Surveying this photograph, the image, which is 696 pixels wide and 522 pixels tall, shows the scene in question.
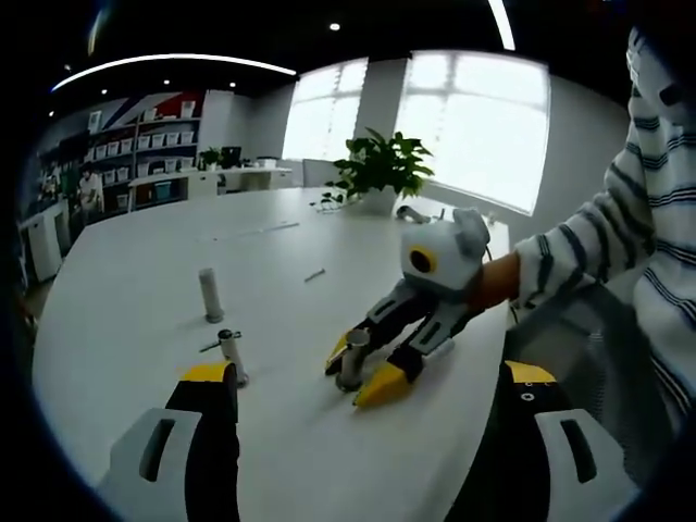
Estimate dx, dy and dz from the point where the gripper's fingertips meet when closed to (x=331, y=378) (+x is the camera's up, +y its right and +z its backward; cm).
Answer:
(-5.4, -3.5, -9.1)

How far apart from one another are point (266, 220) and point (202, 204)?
14.32 inches

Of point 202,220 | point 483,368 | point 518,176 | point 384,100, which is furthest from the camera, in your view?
point 384,100

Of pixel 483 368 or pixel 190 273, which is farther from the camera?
pixel 190 273

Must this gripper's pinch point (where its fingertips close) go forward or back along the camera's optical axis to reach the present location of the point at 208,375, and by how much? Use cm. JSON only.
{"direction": "back", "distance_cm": 3.8}

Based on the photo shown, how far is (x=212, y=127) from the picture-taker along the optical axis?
3.57m

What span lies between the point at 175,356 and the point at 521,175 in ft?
8.68

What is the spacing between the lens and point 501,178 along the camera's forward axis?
195.4 cm

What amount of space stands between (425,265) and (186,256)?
44.2 cm

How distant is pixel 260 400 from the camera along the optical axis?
16.6cm

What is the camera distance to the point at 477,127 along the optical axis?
1.92 meters

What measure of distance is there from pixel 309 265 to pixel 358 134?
2.93m

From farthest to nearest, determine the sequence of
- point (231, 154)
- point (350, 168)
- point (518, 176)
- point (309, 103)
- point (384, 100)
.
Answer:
point (309, 103) → point (231, 154) → point (384, 100) → point (518, 176) → point (350, 168)

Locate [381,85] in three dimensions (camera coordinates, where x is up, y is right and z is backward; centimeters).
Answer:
(237.6, 23.6, -234.6)

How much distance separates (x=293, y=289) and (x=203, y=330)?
15.1cm

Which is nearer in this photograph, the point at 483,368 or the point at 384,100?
the point at 483,368

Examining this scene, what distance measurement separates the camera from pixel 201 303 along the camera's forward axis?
25.8 cm

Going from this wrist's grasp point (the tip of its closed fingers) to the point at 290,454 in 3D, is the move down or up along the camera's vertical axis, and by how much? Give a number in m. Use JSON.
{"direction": "down", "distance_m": 0.087}

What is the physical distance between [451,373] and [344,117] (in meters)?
3.60

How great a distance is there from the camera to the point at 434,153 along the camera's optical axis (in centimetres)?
230.5

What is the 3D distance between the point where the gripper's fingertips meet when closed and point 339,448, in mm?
94

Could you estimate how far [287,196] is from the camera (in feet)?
3.39

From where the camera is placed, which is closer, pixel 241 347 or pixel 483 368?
pixel 241 347

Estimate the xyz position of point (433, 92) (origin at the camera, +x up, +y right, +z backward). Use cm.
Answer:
(203.0, 82.4, -205.5)

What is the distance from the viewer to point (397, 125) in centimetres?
241.5

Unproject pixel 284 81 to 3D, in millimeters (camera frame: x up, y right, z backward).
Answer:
(3868, -1652, -3455)

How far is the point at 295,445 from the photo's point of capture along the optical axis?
5.33 inches
